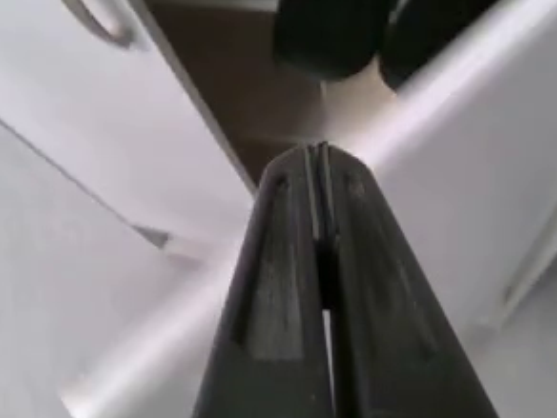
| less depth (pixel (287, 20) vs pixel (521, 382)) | pixel (287, 20) |
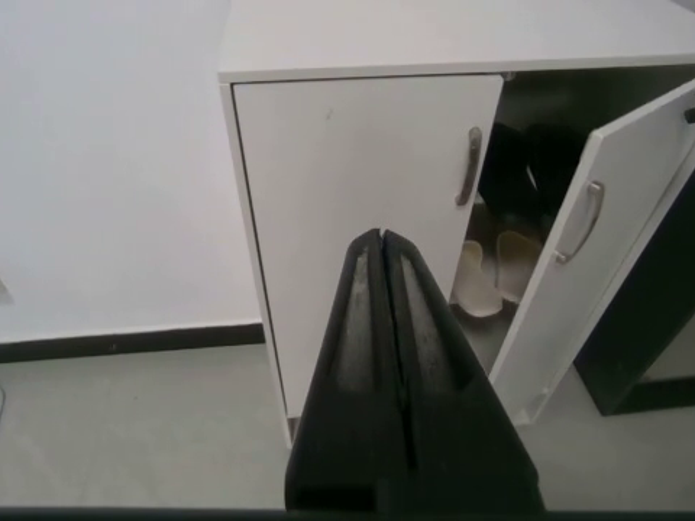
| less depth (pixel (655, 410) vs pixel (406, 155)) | pixel (406, 155) |
